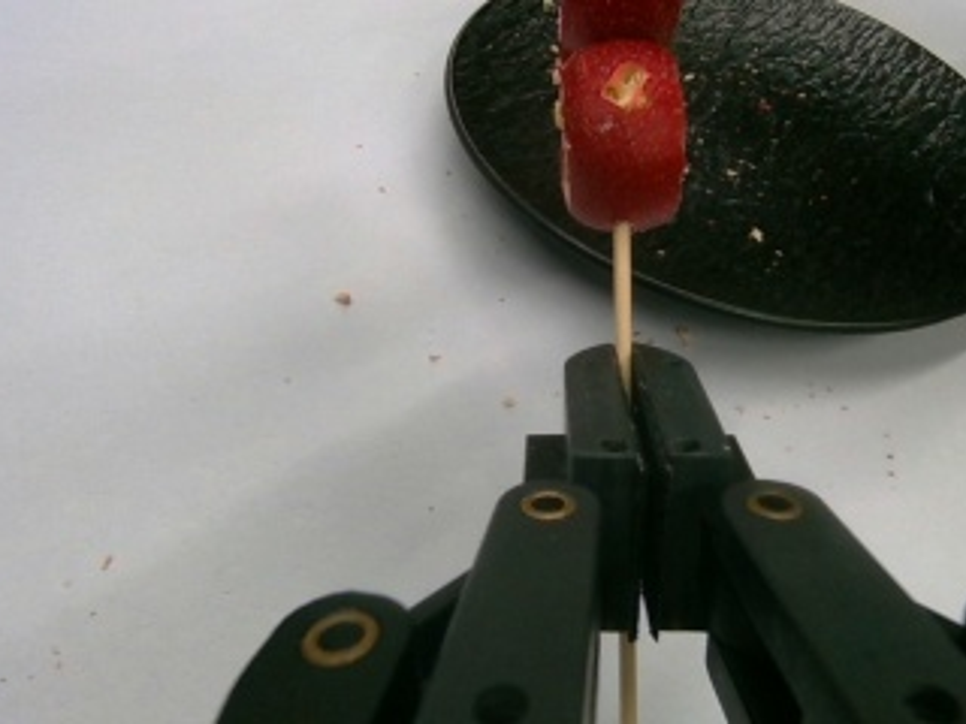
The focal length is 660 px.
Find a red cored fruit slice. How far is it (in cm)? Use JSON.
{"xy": [623, 122], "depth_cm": 8.3}
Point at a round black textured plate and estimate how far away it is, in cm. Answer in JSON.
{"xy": [855, 227], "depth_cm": 21.5}
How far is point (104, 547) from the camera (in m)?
0.14
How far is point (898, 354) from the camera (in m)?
0.20
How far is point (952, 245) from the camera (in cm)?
20.7
